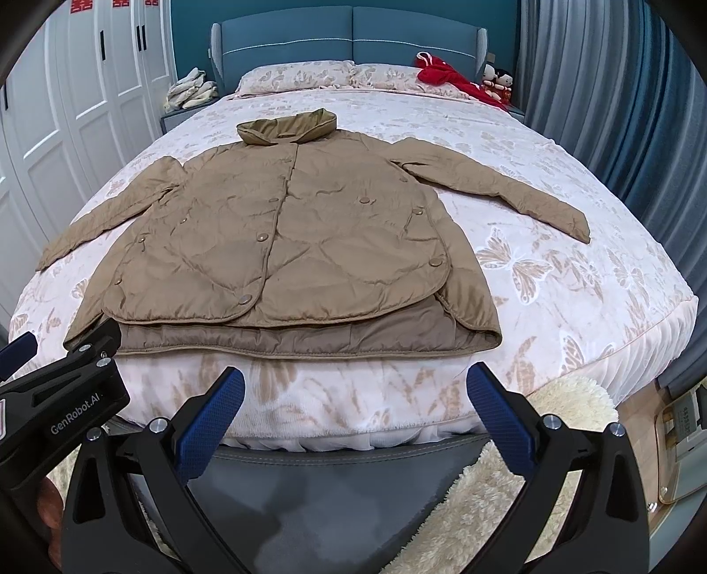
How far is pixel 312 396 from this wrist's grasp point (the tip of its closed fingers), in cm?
10.5

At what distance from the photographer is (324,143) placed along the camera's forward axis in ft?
1.677

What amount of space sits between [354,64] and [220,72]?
0.909 metres

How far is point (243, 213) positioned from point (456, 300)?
0.268m

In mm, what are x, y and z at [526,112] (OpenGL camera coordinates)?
(1273, 1277, -1382)

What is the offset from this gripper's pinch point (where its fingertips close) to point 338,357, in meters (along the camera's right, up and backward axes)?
(-0.013, -0.019, -0.080)

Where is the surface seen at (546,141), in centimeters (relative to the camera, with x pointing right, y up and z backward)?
(84.4, 63.4, -83.9)

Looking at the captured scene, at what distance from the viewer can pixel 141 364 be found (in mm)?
209

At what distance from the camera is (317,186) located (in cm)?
37.7

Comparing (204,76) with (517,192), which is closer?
(517,192)

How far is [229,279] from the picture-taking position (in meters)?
0.235

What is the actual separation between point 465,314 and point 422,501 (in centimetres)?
17.1

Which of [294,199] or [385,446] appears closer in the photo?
[385,446]

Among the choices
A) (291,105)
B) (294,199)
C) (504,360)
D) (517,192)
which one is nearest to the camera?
(504,360)

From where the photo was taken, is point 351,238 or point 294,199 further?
point 294,199

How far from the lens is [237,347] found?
0.679 feet

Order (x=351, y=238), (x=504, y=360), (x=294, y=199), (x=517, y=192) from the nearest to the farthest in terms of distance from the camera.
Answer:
(x=504, y=360) → (x=351, y=238) → (x=294, y=199) → (x=517, y=192)

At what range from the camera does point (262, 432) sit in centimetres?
19.9

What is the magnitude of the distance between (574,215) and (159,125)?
229.5cm

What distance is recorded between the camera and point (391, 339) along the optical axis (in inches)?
8.34

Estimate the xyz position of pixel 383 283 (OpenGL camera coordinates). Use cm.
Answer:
(2.7, 0.2, -24.0)

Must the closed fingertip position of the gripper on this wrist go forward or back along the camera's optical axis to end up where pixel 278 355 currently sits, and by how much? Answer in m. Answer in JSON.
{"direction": "forward", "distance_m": 0.078}

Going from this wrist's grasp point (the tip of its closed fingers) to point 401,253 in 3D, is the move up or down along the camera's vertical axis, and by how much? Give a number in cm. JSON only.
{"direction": "up", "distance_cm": 7.0}

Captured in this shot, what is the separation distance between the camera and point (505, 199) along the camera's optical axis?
40.0cm

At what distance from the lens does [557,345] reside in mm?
232

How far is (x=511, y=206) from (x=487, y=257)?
7.07 inches

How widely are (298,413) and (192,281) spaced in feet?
0.515
